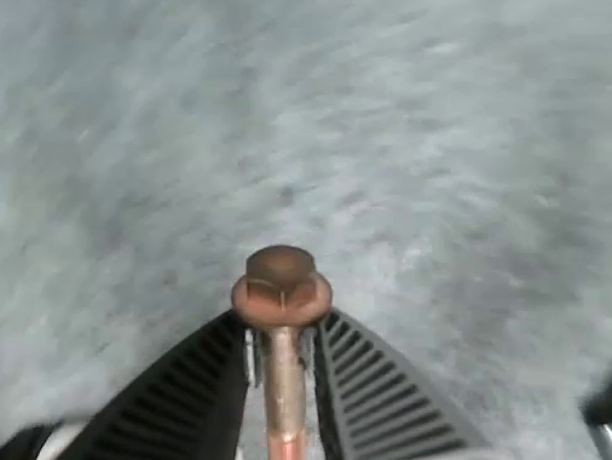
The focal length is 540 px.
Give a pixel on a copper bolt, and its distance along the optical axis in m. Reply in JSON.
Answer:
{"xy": [284, 391], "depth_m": 0.128}

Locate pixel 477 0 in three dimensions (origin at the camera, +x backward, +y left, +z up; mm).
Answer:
(-223, -69, 92)

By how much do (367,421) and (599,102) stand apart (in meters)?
0.205

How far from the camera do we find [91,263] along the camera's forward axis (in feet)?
0.746

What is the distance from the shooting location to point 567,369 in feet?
0.855

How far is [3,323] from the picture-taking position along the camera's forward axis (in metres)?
0.228

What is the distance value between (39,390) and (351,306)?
140 millimetres

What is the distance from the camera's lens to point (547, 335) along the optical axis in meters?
0.256

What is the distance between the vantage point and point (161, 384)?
0.099 metres

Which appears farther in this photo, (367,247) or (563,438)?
(563,438)

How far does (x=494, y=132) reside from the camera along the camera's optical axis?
235 millimetres

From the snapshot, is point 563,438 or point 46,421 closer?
point 46,421

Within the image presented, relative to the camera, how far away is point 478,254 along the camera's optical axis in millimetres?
245

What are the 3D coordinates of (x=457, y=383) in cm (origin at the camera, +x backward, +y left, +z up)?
(-25.6, -7.1, -7.1)

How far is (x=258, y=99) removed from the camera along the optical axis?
0.222m

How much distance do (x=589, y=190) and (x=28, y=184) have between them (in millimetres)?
238

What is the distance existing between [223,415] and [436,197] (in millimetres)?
164

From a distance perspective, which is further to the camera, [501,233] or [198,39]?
[501,233]
